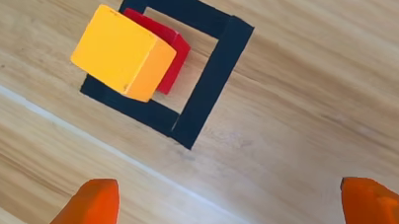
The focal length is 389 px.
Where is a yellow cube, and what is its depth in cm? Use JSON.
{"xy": [123, 54], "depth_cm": 22.1}
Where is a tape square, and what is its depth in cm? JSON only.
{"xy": [213, 84], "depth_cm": 29.1}
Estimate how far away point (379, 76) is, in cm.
27.2
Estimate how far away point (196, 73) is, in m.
0.293
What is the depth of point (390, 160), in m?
0.275
